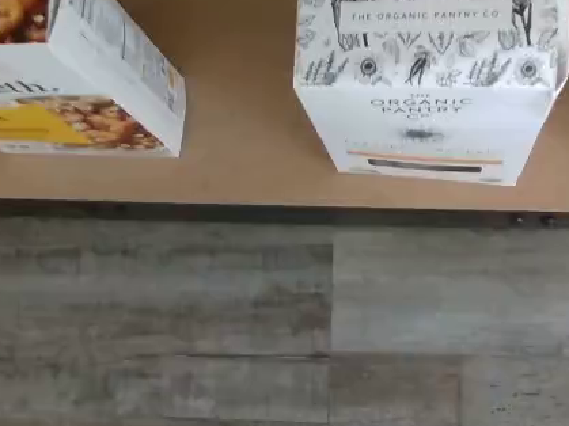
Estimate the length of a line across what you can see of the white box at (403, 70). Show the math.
True span ≈ 12.2 cm
Endpoints: (295, 67), (566, 75)
Apparent span = √((566 − 295)² + (75 − 67)²) = 271 px
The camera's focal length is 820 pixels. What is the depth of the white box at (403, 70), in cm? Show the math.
Depth = focal length × true span ÷ apparent span = 820 × 12.2 ÷ 271 = 36.9 cm
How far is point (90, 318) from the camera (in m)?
0.647
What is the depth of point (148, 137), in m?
0.525
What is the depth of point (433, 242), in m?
0.616
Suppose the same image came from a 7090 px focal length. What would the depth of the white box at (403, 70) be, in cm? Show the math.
Depth = focal length × true span ÷ apparent span = 7090 × 12.2 ÷ 271 = 319.2 cm
